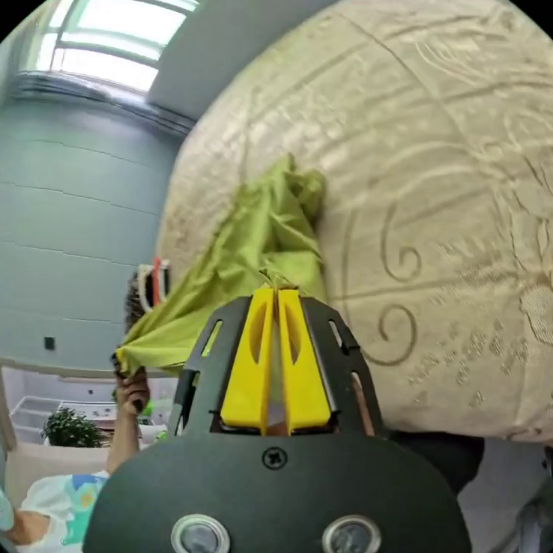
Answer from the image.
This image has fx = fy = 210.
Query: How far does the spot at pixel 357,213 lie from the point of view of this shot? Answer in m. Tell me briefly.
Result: Estimated at 0.334 m.
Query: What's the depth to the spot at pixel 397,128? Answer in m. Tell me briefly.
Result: Depth: 0.293 m.
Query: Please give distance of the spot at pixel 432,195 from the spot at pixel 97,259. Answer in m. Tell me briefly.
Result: Straight line: 2.359 m.
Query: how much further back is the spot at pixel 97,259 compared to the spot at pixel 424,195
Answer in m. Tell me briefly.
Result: That's about 1.339 m.
